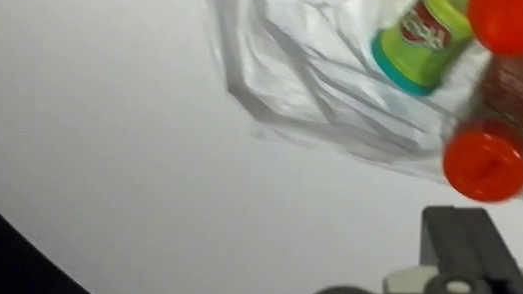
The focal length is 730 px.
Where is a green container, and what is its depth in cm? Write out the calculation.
Pixel: (417, 45)
Edges: (405, 12), (453, 60)
Size in the image = √((453 - 405)² + (60 - 12)²) = 68 px
Actual size ≈ 3.9 cm
Distance from the camera = focal length · actual size / size in the image = 730 · 3.9 / 68 = 41.9 cm
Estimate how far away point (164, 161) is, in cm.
64.1
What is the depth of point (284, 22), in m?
0.467
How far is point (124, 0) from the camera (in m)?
0.550
